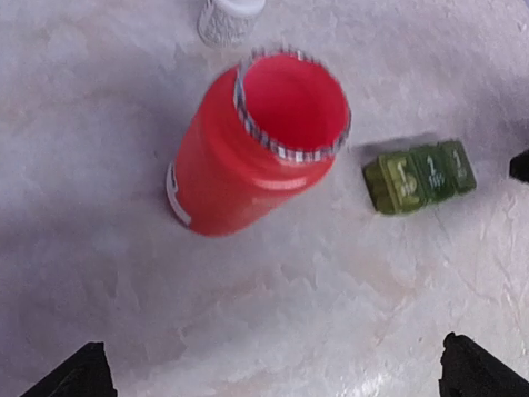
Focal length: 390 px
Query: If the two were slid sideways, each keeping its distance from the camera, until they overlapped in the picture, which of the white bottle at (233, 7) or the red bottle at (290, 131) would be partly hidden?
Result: the white bottle
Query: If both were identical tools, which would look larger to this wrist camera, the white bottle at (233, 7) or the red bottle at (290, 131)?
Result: the red bottle
